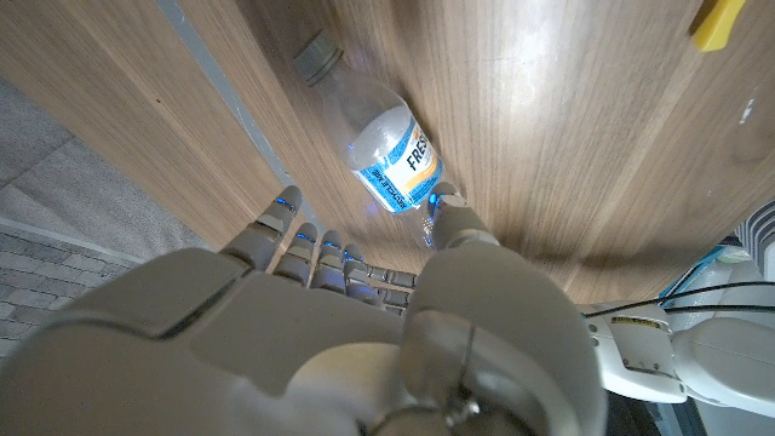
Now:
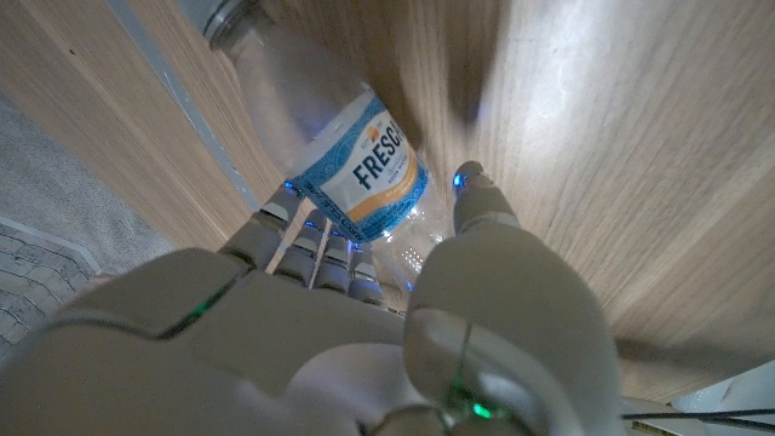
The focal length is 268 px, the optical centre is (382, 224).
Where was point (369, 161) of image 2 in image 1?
[415, 152]
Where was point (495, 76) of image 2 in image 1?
[487, 82]
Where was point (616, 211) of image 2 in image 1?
[579, 160]
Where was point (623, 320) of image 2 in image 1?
[599, 240]
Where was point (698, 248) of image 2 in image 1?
[637, 177]
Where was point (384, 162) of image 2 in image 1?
[422, 152]
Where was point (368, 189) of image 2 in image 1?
[414, 170]
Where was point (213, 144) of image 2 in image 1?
[270, 156]
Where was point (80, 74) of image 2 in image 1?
[160, 116]
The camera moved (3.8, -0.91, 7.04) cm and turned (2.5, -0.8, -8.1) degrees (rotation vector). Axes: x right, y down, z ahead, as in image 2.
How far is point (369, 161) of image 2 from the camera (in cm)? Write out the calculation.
Same point in image 1: (415, 152)
Lens distortion: small
With the camera's turn undone = (415, 152) rotated by (-2.5, 0.8, 8.1) degrees = (427, 170)
Shift in x = 427 - 369 = 58 px
Pixels from centre = 427 - 382 = 45 px
Depth = (focal length · move right - pixels from centre · move ahead) / shift = (268 · 3.8 - 45 · 7.04) / 58 = (1018.4 - 316.8) / 58 = 701.6 / 58 = 12.1 cm
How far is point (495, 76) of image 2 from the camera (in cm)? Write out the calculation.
Same point in image 1: (487, 82)
Lens distortion: small, but non-square pixels can throw off triangulation
Depth ≈ 13.3 cm
